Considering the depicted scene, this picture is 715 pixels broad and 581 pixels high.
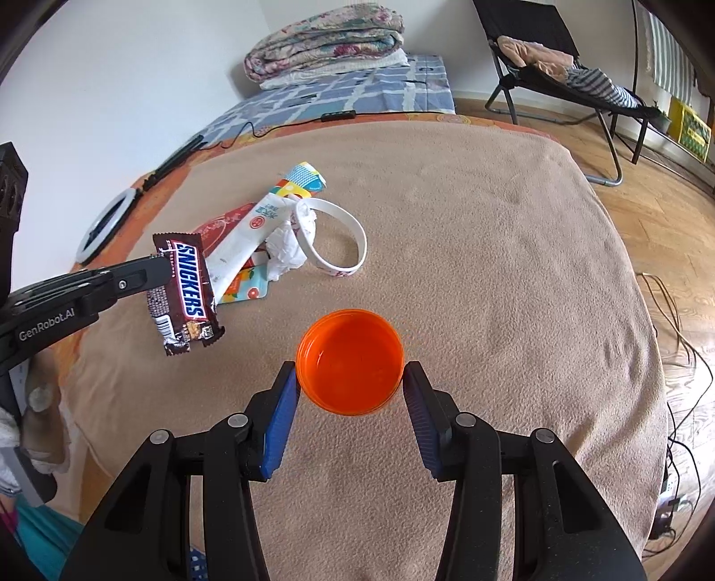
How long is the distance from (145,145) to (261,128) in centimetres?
58.0

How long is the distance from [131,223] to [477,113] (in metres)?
1.48

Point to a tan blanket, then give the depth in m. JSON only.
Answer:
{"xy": [492, 250], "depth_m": 0.200}

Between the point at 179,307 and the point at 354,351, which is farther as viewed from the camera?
the point at 179,307

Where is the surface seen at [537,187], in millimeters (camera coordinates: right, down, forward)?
(204, -120, 234)

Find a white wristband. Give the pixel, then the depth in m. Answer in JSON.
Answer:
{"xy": [340, 241], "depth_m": 0.234}

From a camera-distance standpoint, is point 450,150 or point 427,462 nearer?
point 427,462

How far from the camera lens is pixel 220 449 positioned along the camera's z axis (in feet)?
0.20

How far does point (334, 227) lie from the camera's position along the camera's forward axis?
244 millimetres

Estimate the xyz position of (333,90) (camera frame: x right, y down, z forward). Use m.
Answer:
(-0.056, -0.628, 0.666)

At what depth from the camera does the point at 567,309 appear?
0.525 ft

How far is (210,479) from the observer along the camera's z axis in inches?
1.93

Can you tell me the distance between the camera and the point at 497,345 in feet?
0.52

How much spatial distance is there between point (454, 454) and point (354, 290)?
14.9 cm

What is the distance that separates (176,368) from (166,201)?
1.298 ft

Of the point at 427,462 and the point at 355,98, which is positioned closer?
the point at 427,462

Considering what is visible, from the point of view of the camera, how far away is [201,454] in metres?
0.06

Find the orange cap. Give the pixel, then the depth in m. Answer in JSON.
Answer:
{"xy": [351, 360], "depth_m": 0.115}

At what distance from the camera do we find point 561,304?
0.536 ft

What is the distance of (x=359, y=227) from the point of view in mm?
223
